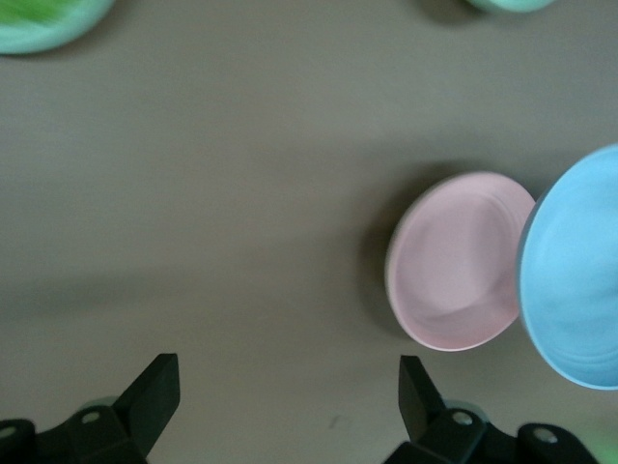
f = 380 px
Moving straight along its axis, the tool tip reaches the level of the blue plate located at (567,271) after 225 millimeters.
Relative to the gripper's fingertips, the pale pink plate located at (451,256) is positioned 162 millimeters right, 18 millimeters up and 246 millimeters forward.
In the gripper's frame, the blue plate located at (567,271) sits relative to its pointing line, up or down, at 6 millimeters up.
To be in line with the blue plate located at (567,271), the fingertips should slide 277 millimeters right.
